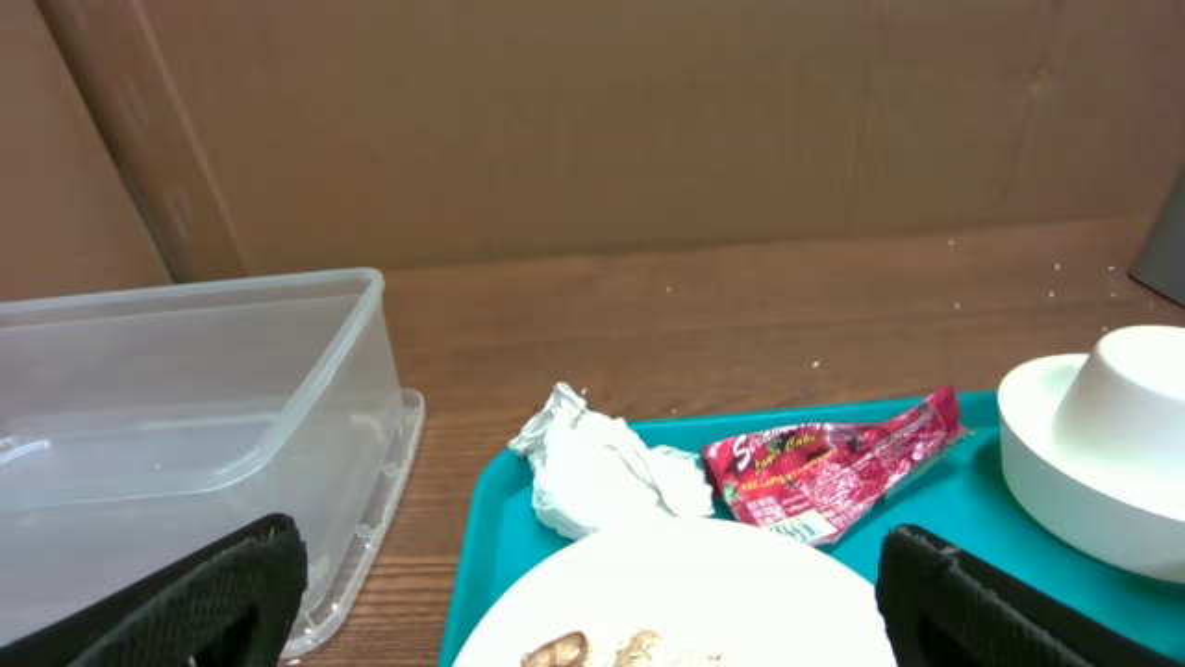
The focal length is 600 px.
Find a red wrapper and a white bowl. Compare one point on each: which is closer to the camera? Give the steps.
Red wrapper: pixel (800, 475), depth ≈ 30.3 cm
White bowl: pixel (1093, 406), depth ≈ 25.4 cm
Comparison: 25.4 < 30.3
Closer to the camera: white bowl
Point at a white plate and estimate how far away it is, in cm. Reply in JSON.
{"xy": [713, 582], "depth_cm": 25.6}
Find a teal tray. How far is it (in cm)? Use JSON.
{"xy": [956, 501], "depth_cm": 29.9}
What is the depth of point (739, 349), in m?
0.442
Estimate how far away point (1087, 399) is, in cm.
25.7
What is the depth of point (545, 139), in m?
0.569
